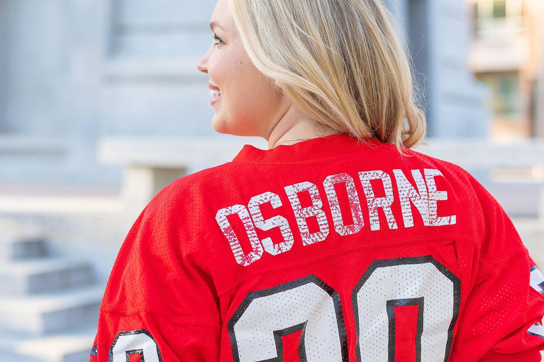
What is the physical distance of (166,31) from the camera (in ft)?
30.9

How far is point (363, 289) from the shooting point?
1.28 meters

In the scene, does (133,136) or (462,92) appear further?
(462,92)

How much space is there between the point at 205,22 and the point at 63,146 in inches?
91.9

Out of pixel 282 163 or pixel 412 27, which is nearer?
pixel 282 163

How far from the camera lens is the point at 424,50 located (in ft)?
38.4

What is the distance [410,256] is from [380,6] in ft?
1.42

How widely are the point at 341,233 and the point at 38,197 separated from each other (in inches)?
236

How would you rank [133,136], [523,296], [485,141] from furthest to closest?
[133,136], [485,141], [523,296]

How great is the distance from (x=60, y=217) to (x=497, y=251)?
4496 millimetres

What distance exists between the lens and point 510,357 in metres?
1.45

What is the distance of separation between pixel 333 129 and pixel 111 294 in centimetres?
45

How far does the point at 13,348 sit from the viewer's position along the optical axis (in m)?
4.48

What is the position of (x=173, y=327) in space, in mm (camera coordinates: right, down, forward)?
(-147, 221, 1202)

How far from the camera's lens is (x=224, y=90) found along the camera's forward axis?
1.39 meters

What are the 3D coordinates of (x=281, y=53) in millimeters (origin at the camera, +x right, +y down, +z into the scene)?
(16, -203, 1252)

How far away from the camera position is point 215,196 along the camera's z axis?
1.24 meters

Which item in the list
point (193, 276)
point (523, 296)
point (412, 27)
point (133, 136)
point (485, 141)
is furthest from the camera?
point (412, 27)

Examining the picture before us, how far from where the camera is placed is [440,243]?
1.35m

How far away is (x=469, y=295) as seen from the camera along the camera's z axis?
1.44 m

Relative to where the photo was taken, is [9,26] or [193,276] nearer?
[193,276]

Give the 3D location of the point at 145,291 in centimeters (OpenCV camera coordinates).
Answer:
(-19, 16, 119)

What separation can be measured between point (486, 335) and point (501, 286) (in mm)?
94
